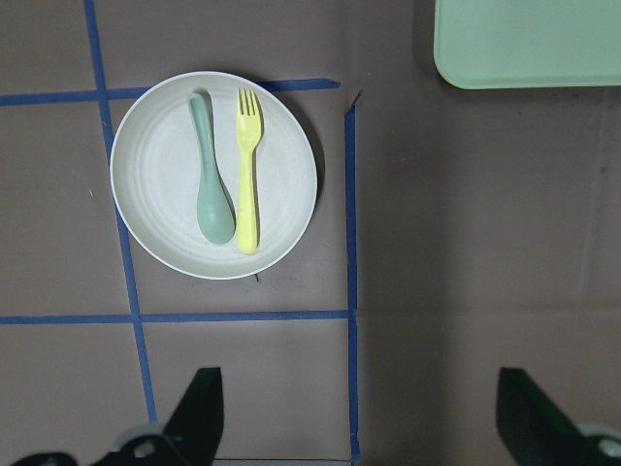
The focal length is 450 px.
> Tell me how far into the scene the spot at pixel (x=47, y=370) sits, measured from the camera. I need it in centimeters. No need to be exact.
I'd say 52 centimeters.
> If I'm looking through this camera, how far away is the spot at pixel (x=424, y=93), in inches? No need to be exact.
It's roughly 17 inches from the lens.
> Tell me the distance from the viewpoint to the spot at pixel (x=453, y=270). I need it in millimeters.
The depth is 470 millimeters.
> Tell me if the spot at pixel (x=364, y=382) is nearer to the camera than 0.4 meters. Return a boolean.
False
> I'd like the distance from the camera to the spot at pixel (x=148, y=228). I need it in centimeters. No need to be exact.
I'd estimate 47 centimeters.
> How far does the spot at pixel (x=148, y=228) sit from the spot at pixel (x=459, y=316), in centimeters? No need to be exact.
My estimate is 34 centimeters.
